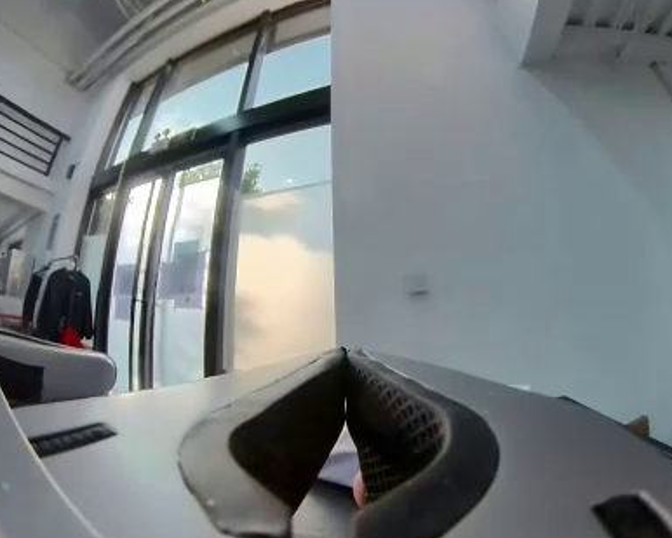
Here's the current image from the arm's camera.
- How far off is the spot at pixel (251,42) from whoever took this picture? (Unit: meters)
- 2.247 meters, roughly.
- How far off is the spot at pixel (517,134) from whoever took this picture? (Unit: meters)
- 1.011 meters, roughly.
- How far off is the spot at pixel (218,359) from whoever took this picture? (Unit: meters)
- 1.636 meters, roughly.
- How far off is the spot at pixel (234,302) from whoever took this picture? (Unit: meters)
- 1.757 meters, roughly.
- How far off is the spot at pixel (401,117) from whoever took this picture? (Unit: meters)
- 1.213 meters, roughly.
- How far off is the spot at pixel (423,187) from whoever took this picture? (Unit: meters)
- 1.135 meters, roughly.
